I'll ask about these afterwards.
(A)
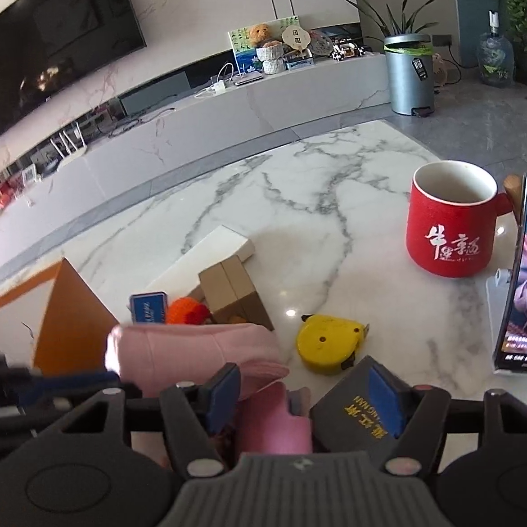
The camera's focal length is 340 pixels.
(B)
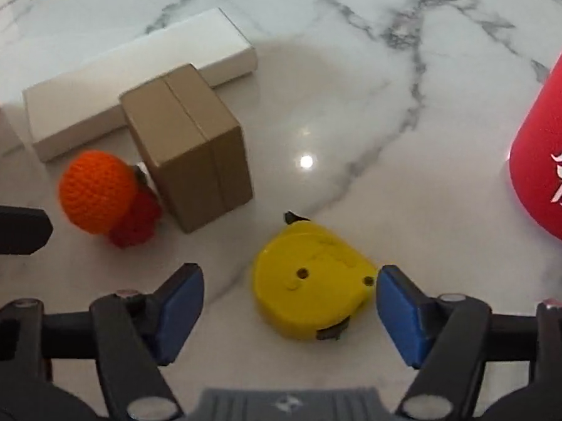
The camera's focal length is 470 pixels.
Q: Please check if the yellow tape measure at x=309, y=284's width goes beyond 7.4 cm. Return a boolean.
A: false
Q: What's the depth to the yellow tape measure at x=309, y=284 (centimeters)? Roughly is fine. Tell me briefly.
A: Approximately 21 cm.
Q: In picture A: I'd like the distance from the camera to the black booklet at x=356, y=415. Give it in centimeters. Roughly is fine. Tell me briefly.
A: 22 cm or so.
